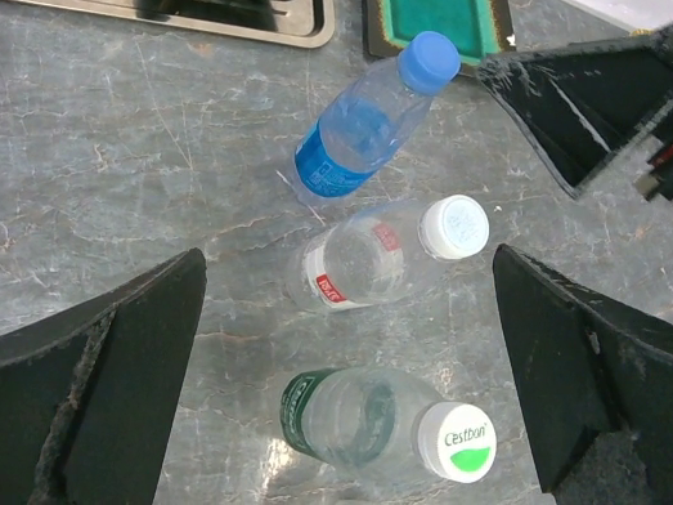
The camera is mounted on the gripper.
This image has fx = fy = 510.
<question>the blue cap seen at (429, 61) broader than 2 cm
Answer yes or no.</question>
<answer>Yes</answer>
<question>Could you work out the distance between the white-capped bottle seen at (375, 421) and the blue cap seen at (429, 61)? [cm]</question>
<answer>19.5 cm</answer>
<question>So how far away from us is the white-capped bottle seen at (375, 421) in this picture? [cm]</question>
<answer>25.4 cm</answer>
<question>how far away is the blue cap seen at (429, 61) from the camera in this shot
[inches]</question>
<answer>11.1 in</answer>
